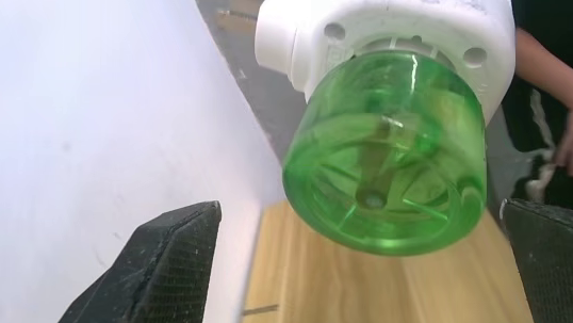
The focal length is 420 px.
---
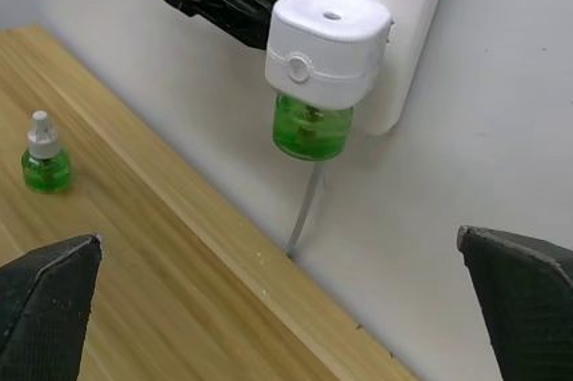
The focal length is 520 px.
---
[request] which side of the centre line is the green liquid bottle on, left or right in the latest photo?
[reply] Left
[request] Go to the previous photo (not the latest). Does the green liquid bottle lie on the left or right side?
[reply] Right
